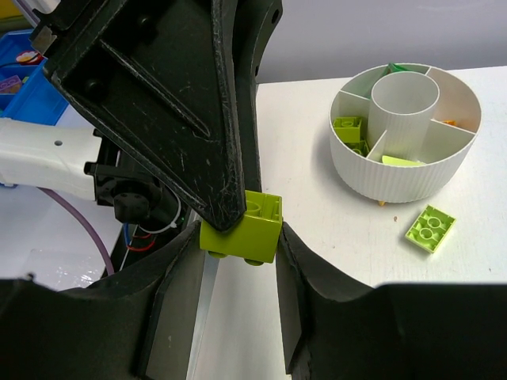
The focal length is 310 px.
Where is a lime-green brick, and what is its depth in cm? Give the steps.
Position in the image: (347, 127)
Endpoints: (334, 130), (360, 130)
Span in pixels = 360 - 334 = 26 px
Physical span ≈ 2.8 cm
Distance = focal length × physical span / span in pixels = 310 × 2.8 / 26 = 33.4 cm
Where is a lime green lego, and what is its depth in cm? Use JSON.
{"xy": [432, 226], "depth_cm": 34.0}
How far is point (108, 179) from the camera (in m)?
0.303
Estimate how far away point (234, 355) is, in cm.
32.9
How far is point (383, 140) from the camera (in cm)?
31.8
